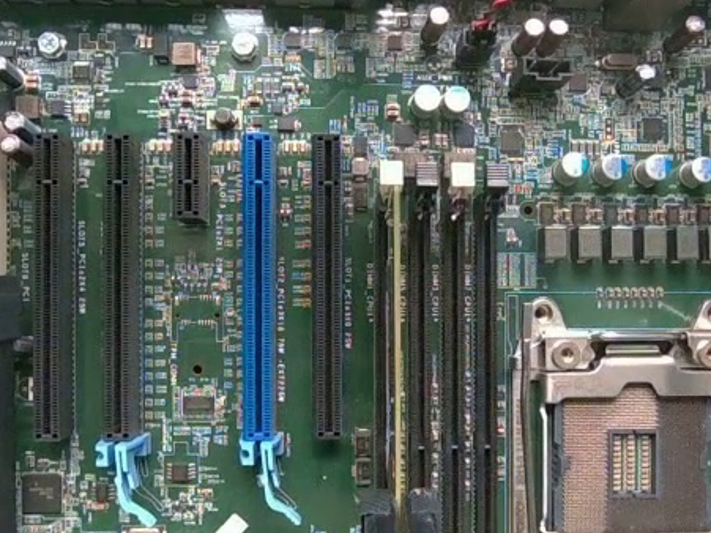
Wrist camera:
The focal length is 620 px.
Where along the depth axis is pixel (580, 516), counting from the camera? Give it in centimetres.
18.7 cm

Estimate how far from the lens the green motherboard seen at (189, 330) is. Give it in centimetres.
19.0 cm

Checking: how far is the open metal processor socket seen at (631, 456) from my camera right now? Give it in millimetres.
190 mm

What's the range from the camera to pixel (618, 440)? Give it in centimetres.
19.0 cm

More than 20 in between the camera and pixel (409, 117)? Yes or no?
no

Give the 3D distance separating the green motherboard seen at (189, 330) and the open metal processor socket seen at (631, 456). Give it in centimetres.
14.3 cm

